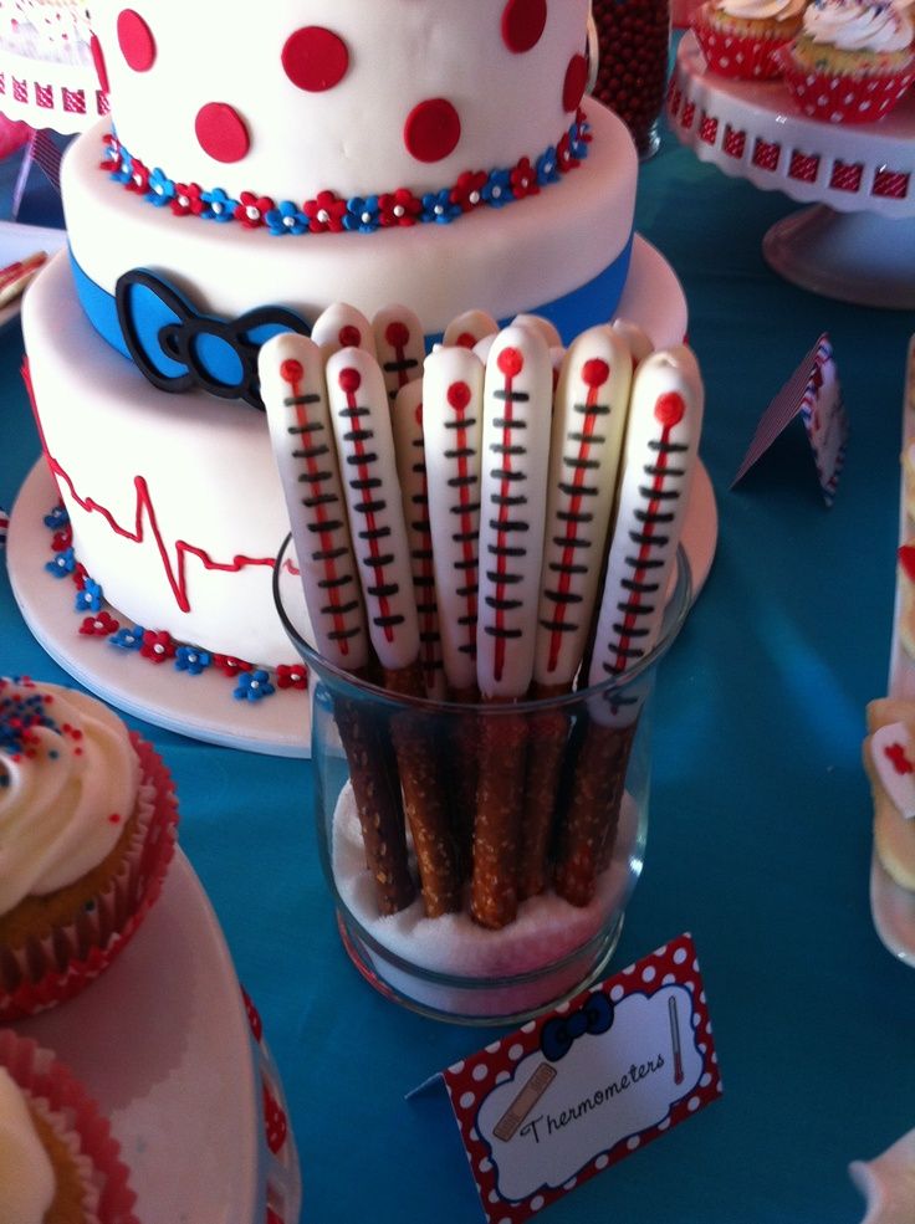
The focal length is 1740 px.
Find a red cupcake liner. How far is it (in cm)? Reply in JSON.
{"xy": [737, 51], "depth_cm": 89.1}
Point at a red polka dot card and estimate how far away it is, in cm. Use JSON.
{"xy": [584, 1084], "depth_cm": 50.0}
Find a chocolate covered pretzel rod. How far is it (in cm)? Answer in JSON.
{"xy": [506, 600], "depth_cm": 46.8}
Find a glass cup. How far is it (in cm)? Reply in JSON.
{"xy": [460, 849], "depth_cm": 52.7}
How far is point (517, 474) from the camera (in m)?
0.45
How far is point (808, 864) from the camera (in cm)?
61.6
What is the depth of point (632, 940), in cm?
58.8
